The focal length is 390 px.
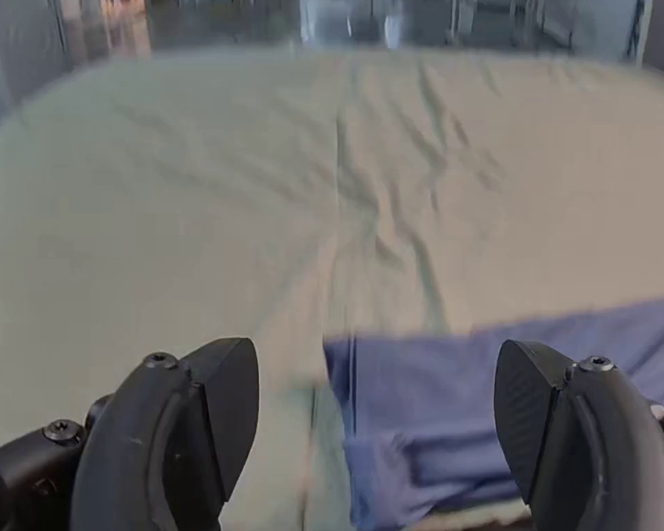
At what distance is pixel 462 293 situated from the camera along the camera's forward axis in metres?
0.34

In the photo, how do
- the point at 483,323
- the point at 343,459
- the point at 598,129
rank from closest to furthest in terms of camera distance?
the point at 343,459 < the point at 483,323 < the point at 598,129

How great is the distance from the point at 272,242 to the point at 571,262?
31.5 cm

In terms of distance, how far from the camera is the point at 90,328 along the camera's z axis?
1.095 feet

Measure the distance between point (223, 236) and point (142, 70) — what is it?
815 millimetres

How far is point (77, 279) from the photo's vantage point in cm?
37.7

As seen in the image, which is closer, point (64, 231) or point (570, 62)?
point (64, 231)

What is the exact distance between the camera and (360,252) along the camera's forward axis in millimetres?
392

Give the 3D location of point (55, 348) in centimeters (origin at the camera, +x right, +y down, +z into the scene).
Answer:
(-26.0, 9.3, 31.6)

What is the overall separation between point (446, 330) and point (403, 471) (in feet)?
0.43

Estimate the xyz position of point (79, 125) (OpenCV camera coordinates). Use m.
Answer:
(-0.528, -0.251, 0.667)

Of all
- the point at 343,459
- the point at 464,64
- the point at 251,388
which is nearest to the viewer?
the point at 251,388

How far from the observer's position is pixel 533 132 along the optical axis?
571 millimetres

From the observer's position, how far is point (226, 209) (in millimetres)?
451

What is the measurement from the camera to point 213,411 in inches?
3.04

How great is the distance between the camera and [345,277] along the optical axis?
370mm

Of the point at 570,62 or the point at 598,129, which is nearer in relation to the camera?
the point at 598,129

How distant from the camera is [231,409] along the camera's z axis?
84 mm

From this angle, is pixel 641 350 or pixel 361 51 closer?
pixel 641 350

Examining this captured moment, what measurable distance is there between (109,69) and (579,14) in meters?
3.73

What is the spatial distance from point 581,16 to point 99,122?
381.3 centimetres

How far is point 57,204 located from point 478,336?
55.4 cm

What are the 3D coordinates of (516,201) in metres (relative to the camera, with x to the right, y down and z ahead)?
(0.224, -0.071, 0.437)
